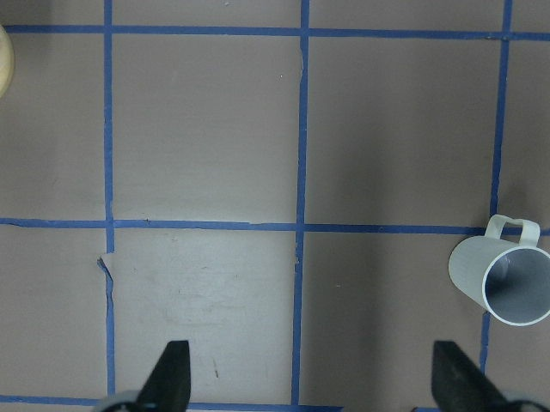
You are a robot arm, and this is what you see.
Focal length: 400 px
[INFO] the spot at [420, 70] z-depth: 48.6 cm
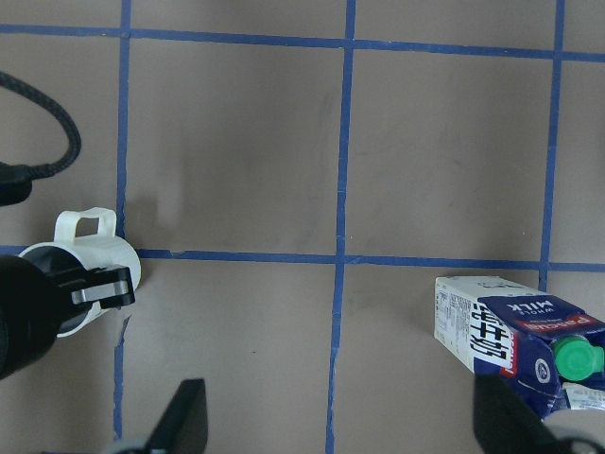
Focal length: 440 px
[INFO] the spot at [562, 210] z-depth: 50.5 cm
